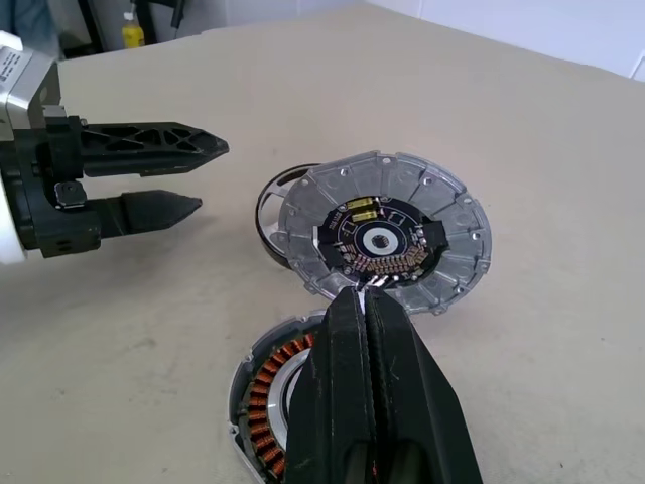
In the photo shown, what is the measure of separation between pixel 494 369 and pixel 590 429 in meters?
0.04

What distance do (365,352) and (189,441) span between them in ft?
0.44

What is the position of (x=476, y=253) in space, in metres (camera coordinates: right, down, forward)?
(0.058, 0.005, 0.146)

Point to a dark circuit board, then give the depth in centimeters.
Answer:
(389,236), 15.6 centimeters

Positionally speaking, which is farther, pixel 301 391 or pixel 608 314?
pixel 608 314

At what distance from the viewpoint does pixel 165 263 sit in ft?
0.85

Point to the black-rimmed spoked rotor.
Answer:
(268, 206)

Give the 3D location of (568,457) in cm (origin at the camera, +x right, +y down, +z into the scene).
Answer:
(10.4, 9.0, 16.4)

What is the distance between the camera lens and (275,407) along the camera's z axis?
0.16 m

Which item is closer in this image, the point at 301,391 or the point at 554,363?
the point at 301,391

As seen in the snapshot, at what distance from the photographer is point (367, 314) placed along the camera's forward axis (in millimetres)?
85

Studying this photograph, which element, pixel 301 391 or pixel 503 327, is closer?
pixel 301 391

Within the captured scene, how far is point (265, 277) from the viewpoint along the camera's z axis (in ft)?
0.82

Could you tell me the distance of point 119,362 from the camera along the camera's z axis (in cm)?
20.0

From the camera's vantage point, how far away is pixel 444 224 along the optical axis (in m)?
0.14

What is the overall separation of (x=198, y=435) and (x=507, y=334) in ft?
0.53

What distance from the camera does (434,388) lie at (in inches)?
2.60

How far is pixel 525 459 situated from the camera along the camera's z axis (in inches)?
6.43

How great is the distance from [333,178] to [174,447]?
131 mm
